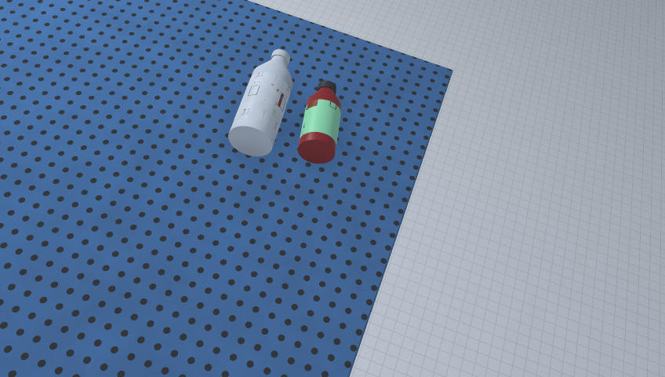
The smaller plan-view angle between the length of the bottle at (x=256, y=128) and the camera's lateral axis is 79 deg.
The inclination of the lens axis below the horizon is 55 deg.
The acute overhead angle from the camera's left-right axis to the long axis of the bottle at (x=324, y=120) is 83 deg.
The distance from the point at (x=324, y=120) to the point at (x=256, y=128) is 0.102 m.
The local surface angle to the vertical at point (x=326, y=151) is 0 deg.
